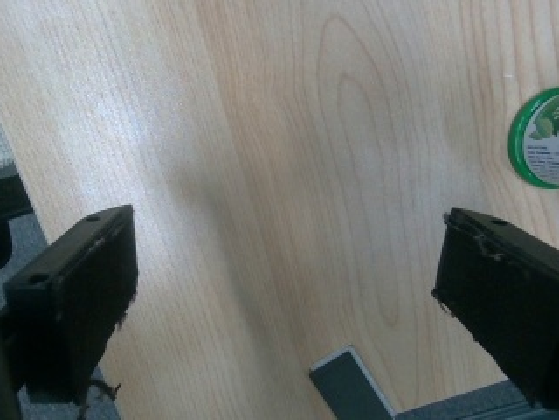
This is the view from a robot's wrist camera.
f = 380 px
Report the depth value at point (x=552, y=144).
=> 5.5 inches
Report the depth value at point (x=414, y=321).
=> 6.5 inches
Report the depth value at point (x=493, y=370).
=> 6.9 inches
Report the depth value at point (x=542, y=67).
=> 6.0 inches
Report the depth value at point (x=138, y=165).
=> 5.4 inches
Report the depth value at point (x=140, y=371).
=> 6.0 inches
